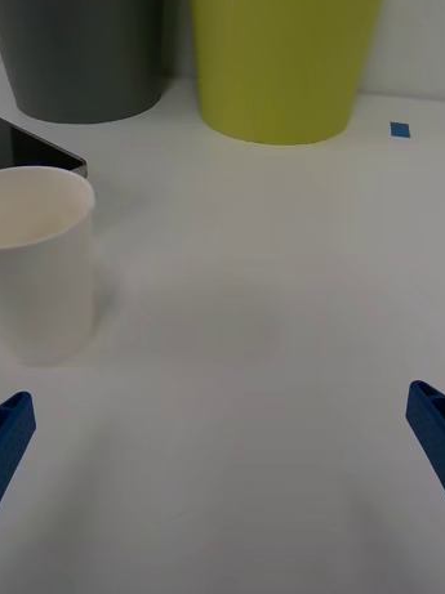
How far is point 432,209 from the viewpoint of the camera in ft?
1.283

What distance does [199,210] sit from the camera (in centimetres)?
38.0

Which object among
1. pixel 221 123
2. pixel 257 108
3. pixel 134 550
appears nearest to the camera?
pixel 134 550

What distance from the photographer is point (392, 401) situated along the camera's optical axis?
0.255 m

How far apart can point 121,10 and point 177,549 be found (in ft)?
1.414

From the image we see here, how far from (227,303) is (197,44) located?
28.2cm

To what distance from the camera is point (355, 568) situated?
0.198 metres

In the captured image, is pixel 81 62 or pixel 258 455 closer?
pixel 258 455

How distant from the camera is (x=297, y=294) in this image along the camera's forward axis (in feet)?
1.024

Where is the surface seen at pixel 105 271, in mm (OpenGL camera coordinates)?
(-75, 17, -324)

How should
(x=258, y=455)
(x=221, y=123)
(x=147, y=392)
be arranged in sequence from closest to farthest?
(x=258, y=455) < (x=147, y=392) < (x=221, y=123)

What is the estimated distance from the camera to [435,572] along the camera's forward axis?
0.647 ft

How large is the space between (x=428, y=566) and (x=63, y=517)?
0.142 meters

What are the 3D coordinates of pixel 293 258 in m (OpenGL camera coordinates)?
(0.047, 0.027, -0.339)

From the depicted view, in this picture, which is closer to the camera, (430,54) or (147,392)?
(147,392)

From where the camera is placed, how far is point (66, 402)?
0.248 m

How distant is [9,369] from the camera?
0.262 metres

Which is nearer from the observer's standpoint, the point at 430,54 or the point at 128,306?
the point at 128,306

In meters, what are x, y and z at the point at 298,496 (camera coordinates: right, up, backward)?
(0.032, -0.083, -0.217)

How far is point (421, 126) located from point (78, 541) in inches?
19.37

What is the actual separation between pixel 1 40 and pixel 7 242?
0.999 feet

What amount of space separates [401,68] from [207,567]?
559mm

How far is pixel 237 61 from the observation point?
0.425 m
